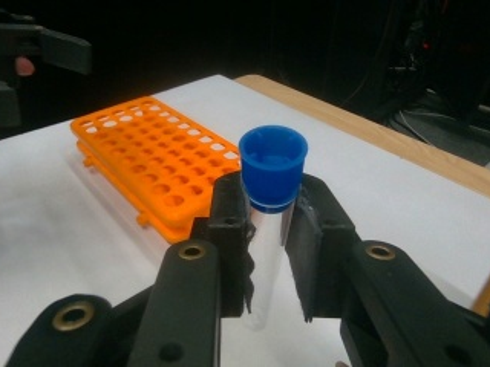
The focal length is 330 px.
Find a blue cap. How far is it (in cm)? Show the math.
Pixel: (273, 147)
Edges: (273, 126), (273, 211)
Size in pixels = 211 - 126 = 85 px
Real size: about 1.9 cm
Distance from the camera = focal length * real size / size in pixels = 330 * 1.9 / 85 = 7.4 cm
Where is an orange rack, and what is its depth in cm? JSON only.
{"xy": [158, 155], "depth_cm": 36.6}
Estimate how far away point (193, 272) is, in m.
0.061
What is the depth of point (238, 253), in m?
0.073
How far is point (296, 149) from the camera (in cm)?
6.9
